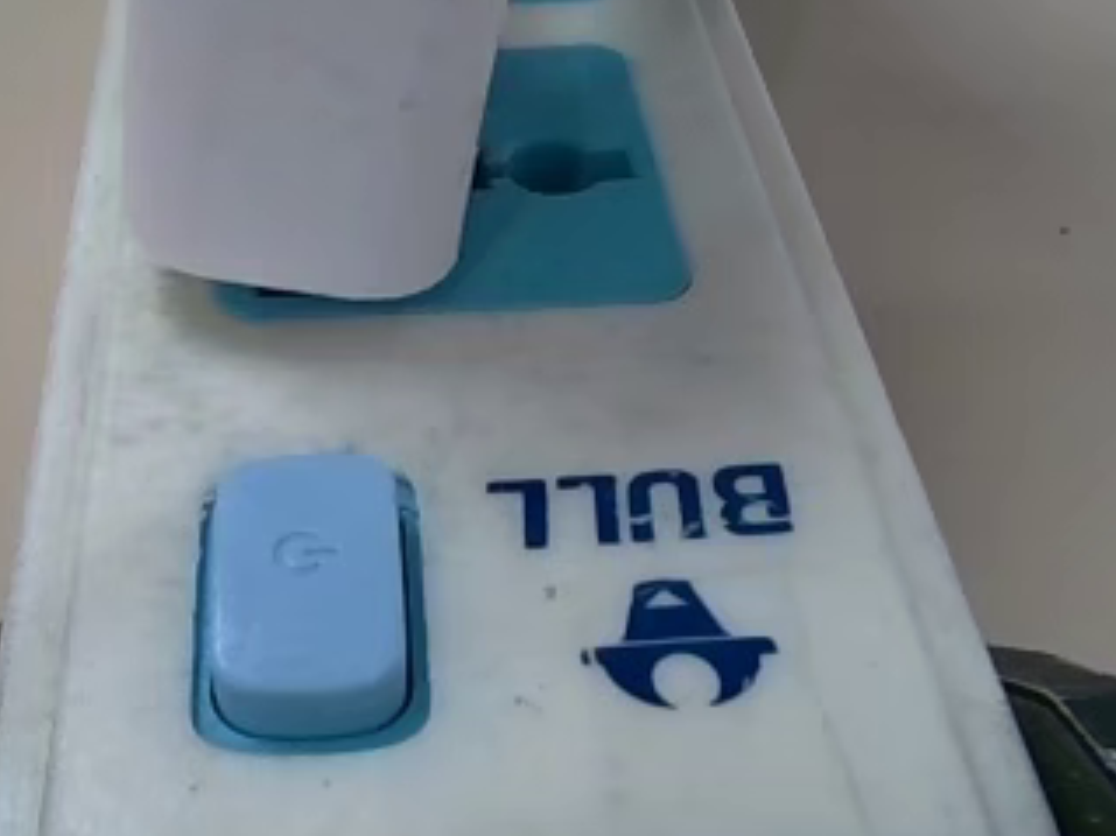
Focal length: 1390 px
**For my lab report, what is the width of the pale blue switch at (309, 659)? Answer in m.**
0.011

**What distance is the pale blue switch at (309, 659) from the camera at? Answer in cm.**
7.2

